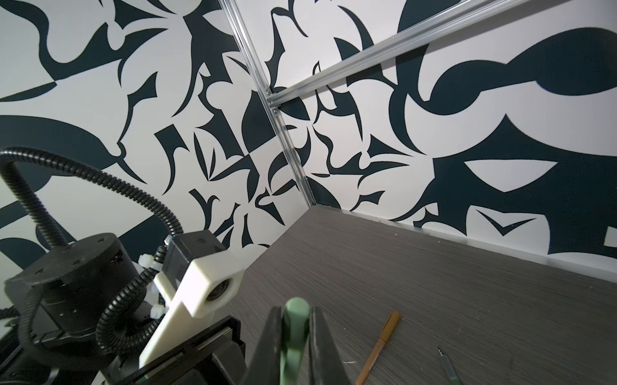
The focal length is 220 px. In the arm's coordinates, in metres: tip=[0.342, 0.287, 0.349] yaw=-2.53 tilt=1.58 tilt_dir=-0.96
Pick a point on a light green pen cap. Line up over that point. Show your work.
Light green pen cap: at (296, 320)
Where the gripper would land: (292, 317)
Offset right in the picture ≈ 0.004 m
Offset up in the picture ≈ -0.008 m
Picture right, in the arm's axes = (cos(yaw), sin(yaw)) = (cos(-2.53), sin(-2.53)) = (-0.819, -0.574)
Picture up, in the arm's axes = (-sin(yaw), cos(yaw)) = (0.574, -0.819)
Move = offset right × picture right + offset up × picture up = 0.004 × (-0.819, -0.574) + (-0.008) × (0.574, -0.819) = (-0.008, 0.004) m
Goal = tip + move = (0.342, 0.287) + (-0.008, 0.004) = (0.334, 0.291) m
Length of the move = √((-0.008)² + 0.004²) = 0.009 m
Lined up before the move (within 0.02 m)? 0.009 < 0.02, so yes
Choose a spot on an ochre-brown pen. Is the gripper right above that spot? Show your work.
Ochre-brown pen: at (378, 346)
Where the gripper would land: (292, 317)
Offset right in the picture ≈ 0.018 m
Offset up in the picture ≈ 0.162 m, after correcting for the viewing angle (in raw pixels, the point is below the landing spot)
Picture right, in the arm's axes = (cos(yaw), sin(yaw)) = (cos(-2.53), sin(-2.53)) = (-0.819, -0.574)
Picture up, in the arm's axes = (-sin(yaw), cos(yaw)) = (0.574, -0.819)
Move = offset right × picture right + offset up × picture up = 0.018 × (-0.819, -0.574) + 0.162 × (0.574, -0.819) = (0.078, -0.143) m
Goal = tip + move = (0.342, 0.287) + (0.078, -0.143) = (0.420, 0.144) m
Length of the move = √(0.078² + (-0.143)²) = 0.163 m
Lined up (within 0.02 m)? 0.163 ≥ 0.02, so no
